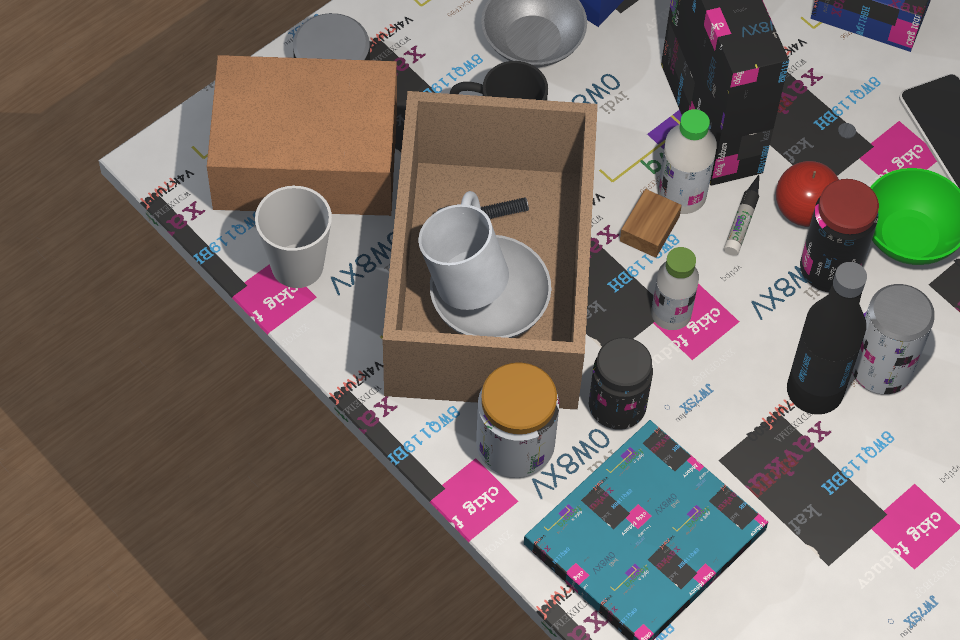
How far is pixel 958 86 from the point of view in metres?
2.608

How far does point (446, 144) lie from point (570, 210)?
0.152 metres

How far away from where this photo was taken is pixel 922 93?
2602mm

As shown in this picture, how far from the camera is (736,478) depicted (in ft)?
7.777

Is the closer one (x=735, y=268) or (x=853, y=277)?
(x=853, y=277)

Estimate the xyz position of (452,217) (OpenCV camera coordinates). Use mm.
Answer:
(-28, -106, 2405)

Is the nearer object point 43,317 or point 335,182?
point 335,182

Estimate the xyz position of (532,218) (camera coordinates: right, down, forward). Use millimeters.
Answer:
(57, -109, 2515)

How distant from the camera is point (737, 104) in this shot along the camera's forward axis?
2415mm

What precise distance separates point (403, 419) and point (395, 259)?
6.67 inches

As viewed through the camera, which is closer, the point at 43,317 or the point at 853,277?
the point at 853,277

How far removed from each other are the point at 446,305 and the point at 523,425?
8.76 inches

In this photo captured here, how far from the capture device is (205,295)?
134.94 inches

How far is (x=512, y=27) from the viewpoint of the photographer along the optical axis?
8.660ft

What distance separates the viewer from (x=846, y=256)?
2.410 m

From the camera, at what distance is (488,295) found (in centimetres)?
240.0

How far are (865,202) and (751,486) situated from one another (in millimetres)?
312
